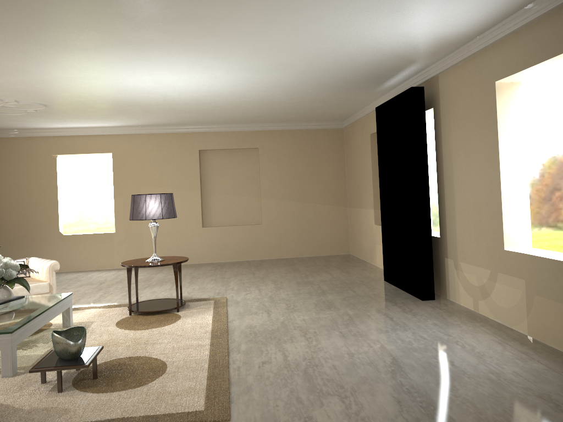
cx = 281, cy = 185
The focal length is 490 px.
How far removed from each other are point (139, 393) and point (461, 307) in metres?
3.01

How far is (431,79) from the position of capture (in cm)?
504

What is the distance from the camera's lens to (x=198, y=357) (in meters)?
3.41

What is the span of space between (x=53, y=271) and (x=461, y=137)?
424 centimetres

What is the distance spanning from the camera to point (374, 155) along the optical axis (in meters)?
7.18

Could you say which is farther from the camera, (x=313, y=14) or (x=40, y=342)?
(x=40, y=342)

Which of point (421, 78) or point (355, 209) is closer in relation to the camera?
point (421, 78)

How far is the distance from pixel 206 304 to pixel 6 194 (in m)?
4.84

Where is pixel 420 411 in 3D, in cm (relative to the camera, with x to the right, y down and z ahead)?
(70, 115, 246)

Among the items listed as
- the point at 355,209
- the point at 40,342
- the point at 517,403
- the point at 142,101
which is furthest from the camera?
the point at 355,209

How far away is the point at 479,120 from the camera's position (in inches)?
163

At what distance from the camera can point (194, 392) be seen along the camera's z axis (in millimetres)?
2797

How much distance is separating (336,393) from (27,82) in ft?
13.8

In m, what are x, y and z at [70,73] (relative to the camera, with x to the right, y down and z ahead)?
(-2.01, -1.06, 4.63)

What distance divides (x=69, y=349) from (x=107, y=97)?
360cm

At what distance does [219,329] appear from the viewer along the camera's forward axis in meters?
4.11

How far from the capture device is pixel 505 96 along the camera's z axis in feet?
12.7

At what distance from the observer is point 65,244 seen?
806 cm

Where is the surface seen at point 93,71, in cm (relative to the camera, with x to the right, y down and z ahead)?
(-178, -107, 461)

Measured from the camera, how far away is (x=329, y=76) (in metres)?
5.23

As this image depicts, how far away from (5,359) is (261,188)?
18.3ft

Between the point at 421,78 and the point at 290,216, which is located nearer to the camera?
the point at 421,78

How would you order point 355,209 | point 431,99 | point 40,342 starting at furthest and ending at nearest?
point 355,209 → point 431,99 → point 40,342
